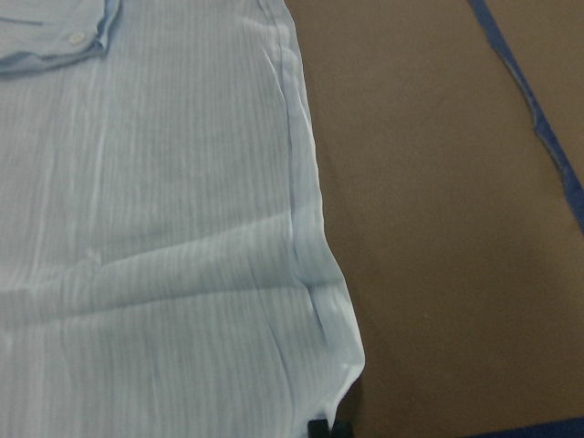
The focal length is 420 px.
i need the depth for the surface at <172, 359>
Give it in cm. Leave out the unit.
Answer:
20.4
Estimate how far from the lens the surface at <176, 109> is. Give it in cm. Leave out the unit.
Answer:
27.4
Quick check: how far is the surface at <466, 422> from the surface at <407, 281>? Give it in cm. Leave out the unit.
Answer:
6.4
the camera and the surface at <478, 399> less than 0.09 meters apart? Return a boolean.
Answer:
false
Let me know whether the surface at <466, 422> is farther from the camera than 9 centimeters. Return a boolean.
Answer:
true
